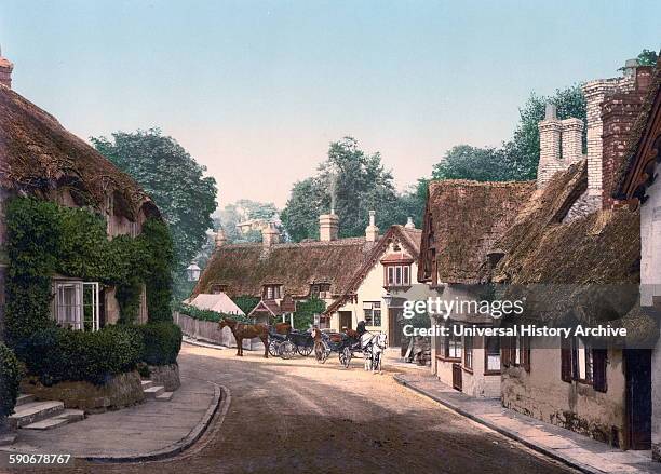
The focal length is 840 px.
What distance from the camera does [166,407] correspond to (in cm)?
2203

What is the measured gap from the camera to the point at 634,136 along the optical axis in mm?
16531

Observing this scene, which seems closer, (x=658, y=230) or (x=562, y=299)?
(x=658, y=230)

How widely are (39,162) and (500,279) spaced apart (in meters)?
13.5

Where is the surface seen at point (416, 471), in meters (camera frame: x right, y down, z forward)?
(1.45, 3.96, 14.27)

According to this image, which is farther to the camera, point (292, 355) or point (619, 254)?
point (292, 355)

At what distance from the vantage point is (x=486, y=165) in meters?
64.2

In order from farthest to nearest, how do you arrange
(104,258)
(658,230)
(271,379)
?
(271,379)
(104,258)
(658,230)

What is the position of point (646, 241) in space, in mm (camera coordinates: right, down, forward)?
(5926, 81, 15828)

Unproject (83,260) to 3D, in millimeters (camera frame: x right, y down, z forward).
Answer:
(-6420, 618, 21953)

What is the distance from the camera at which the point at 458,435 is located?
18500mm

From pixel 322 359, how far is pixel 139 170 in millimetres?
27343

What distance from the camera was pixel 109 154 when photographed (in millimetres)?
59844

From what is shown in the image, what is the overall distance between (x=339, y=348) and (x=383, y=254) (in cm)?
1478

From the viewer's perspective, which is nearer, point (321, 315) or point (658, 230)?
point (658, 230)

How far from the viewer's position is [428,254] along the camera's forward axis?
114 feet

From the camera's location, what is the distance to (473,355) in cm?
2586

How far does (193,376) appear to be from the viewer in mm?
31734

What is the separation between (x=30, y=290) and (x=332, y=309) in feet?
111

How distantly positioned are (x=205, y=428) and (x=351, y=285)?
3272cm

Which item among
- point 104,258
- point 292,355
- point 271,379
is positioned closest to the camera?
point 104,258

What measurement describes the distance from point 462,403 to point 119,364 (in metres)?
9.72

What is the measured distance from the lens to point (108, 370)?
20.6 metres
